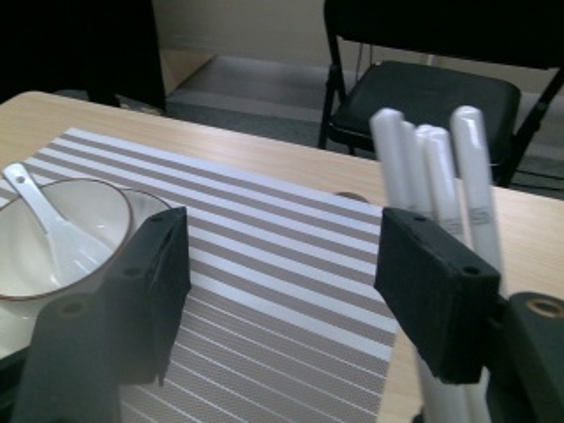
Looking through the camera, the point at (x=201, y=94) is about 193 cm away.
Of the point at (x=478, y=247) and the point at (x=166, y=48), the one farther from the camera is the point at (x=166, y=48).
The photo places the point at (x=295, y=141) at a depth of 160 cm.
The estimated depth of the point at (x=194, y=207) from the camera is 38 cm.
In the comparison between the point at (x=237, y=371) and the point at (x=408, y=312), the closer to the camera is the point at (x=408, y=312).
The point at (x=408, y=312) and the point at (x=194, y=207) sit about 32 cm from each other.
